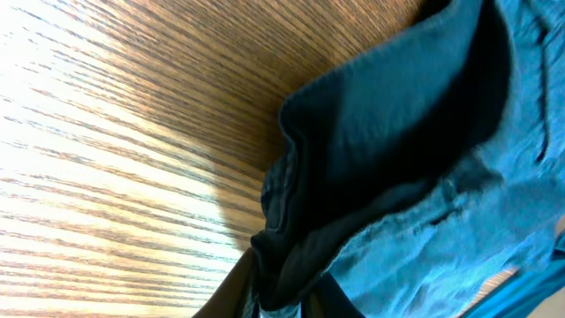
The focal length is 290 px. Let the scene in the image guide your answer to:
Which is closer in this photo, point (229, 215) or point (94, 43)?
point (94, 43)

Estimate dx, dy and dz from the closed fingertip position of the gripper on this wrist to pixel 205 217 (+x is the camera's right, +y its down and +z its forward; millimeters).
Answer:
(-32, -9, 27)

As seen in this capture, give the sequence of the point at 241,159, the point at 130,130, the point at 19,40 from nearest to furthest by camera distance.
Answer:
the point at 19,40
the point at 130,130
the point at 241,159

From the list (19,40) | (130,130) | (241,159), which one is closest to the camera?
(19,40)

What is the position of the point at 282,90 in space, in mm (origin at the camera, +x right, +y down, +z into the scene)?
(0, -25, 103)

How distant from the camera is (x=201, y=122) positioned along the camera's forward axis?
97 mm

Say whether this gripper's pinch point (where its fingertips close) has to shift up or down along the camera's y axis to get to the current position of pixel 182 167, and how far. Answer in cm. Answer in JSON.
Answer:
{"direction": "up", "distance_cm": 3.1}

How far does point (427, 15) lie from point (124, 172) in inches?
4.95

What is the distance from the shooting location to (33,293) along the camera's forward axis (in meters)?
0.110

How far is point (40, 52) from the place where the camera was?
0.229 ft

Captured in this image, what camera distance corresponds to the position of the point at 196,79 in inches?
3.48

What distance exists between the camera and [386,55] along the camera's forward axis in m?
0.109

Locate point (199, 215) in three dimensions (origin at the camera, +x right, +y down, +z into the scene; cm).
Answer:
(-3.5, 2.3, 12.1)

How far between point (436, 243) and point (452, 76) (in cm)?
13.0

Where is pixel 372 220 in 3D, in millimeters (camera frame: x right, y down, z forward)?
(45, 30, 143)

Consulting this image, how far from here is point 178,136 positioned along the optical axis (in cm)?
9.7

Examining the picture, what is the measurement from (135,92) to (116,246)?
0.214 feet

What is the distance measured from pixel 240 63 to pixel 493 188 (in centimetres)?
20.8

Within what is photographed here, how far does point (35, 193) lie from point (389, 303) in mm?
217

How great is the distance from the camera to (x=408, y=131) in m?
0.132

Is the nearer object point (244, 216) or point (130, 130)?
point (130, 130)

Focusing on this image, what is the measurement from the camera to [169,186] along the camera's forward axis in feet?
0.350

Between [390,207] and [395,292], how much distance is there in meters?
0.098

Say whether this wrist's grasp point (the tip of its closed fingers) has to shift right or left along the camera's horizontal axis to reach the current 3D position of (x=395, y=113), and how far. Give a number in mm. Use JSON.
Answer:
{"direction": "right", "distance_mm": 49}

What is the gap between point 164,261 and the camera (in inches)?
5.05

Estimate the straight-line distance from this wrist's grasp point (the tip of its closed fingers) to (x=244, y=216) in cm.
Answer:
4.1

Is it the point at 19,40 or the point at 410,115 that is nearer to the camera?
the point at 19,40
